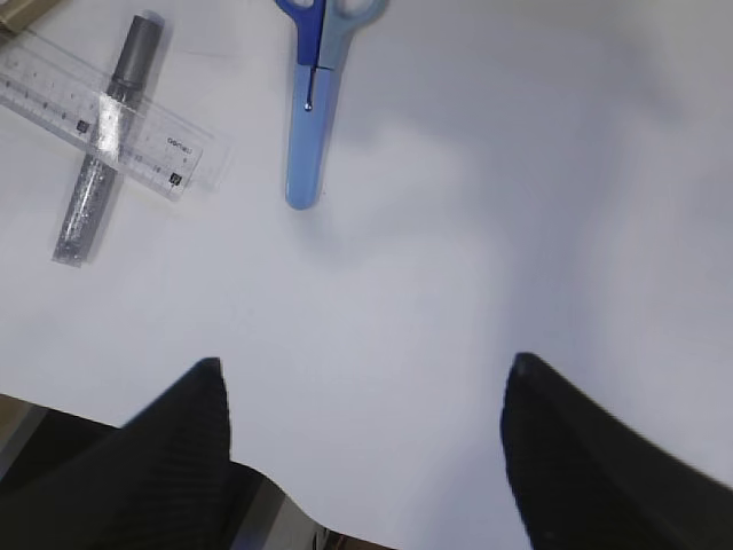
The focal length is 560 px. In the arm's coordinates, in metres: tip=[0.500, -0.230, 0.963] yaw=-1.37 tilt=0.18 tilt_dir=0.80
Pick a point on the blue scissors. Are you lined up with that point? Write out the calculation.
Blue scissors: pixel (326, 29)
Spot straight below the gripper: (390, 210)
Gap right in the picture ≈ -0.031 m
Gap up in the picture ≈ 0.086 m
Picture right, in the arm's axes = (cos(yaw), sin(yaw)) = (cos(-1.37), sin(-1.37)) = (0.199, -0.980)
Picture up, in the arm's axes = (-sin(yaw), cos(yaw)) = (0.980, 0.199)
Move = gap right * picture right + gap up * picture up = -0.031 * (0.199, -0.980) + 0.086 * (0.980, 0.199) = (0.078, 0.047) m
Goal = tip + move = (0.500, -0.230) + (0.078, 0.047) = (0.578, -0.183) m
Distance to move = sqrt(0.078^2 + 0.047^2) = 0.091 m
Lined up (within 0.02 m)? 0.091 >= 0.02, so no
